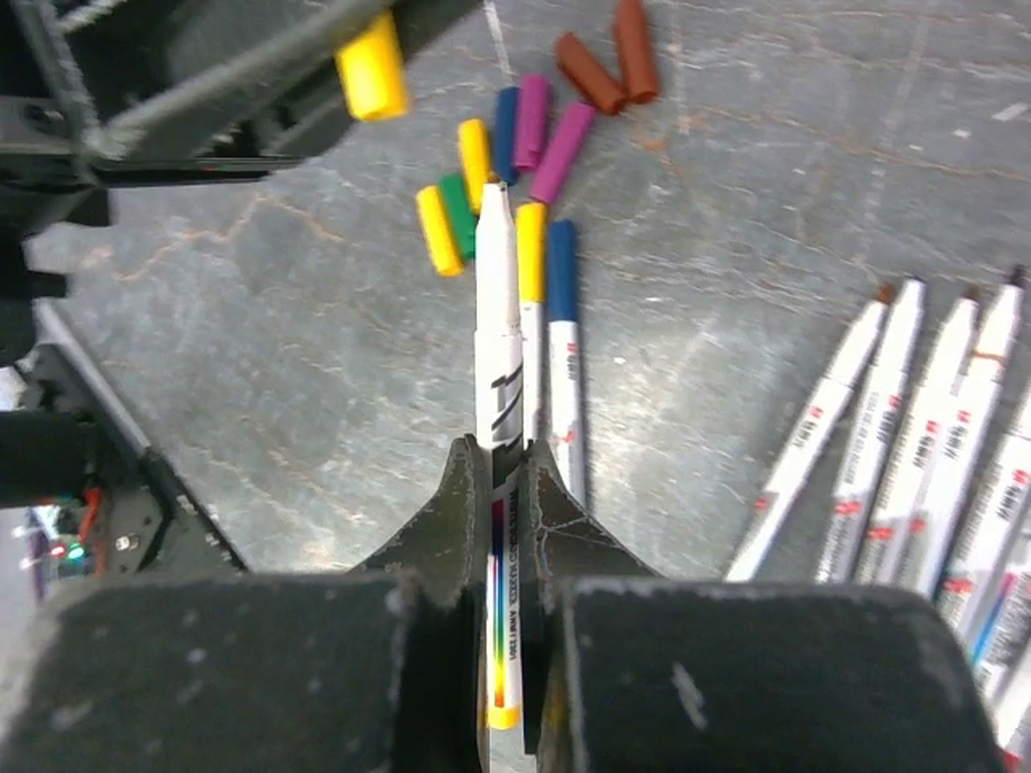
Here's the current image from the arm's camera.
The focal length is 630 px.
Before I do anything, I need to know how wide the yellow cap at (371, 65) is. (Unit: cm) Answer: Around 1.2 centimeters across.
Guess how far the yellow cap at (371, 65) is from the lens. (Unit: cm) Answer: Estimated at 11.4 centimeters.
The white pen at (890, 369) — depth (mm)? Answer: Approximately 198 millimeters.
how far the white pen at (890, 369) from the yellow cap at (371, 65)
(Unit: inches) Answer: Somewhere around 6.9 inches.
